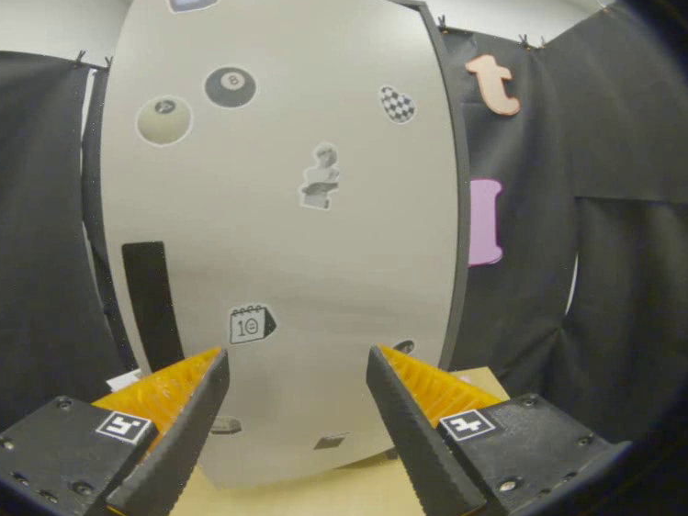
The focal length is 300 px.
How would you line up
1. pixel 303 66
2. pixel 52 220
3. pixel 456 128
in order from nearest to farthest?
1. pixel 303 66
2. pixel 456 128
3. pixel 52 220

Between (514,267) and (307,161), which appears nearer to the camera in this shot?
(307,161)

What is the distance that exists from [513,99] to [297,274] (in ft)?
3.52

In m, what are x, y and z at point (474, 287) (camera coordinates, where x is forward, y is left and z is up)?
(0.944, -0.442, -0.116)

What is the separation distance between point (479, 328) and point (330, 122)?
991 millimetres

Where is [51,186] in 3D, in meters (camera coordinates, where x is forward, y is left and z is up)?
(0.634, 0.983, 0.275)

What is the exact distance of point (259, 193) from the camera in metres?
0.21

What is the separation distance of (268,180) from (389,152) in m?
0.12

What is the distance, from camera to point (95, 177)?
757 millimetres

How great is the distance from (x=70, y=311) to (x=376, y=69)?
1162 mm

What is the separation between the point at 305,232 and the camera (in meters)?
0.24

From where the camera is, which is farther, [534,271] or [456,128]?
[534,271]

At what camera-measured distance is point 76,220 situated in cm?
74.0

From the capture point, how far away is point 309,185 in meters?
0.23

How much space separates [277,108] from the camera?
0.21 metres

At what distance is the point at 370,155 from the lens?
0.848 ft

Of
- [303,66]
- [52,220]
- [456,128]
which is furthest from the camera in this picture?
[52,220]

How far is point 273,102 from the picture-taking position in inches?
7.99

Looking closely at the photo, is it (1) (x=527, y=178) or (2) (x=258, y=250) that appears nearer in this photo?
(2) (x=258, y=250)

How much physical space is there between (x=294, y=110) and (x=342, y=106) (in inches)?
1.87

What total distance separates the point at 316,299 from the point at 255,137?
0.16 meters

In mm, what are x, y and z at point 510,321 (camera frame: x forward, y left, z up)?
(969, -623, -270)

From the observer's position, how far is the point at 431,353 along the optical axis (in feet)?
1.21
